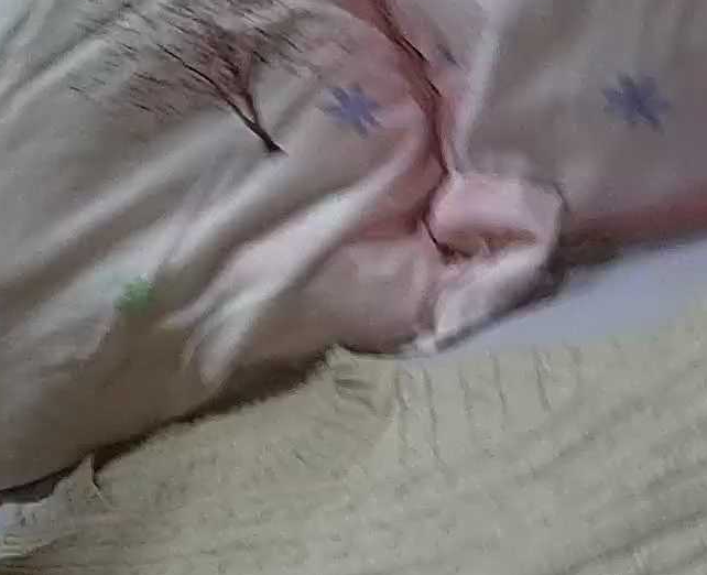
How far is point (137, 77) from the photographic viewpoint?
28.9 centimetres

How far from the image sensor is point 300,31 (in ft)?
0.97

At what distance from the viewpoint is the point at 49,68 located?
0.29 meters

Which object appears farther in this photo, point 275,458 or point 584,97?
point 275,458

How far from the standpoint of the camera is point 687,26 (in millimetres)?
220

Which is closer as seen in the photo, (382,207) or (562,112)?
(562,112)

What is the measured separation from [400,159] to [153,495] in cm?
21.3

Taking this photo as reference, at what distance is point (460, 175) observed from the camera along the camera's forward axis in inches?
11.97

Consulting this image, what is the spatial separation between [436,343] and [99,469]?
21.7 centimetres

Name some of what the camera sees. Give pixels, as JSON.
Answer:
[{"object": "cream cable-knit sweater", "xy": [415, 539]}]

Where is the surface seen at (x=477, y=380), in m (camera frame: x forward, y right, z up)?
(0.275, 0.051, -0.038)

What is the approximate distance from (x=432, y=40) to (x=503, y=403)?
0.17 meters

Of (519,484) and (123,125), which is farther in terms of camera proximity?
(123,125)

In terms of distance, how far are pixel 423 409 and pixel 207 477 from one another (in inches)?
4.67

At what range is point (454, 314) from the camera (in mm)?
310

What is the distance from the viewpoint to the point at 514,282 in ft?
0.97

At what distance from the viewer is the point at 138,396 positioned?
352 millimetres

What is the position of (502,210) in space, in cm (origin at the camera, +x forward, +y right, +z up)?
(28.8, 6.4, 3.4)
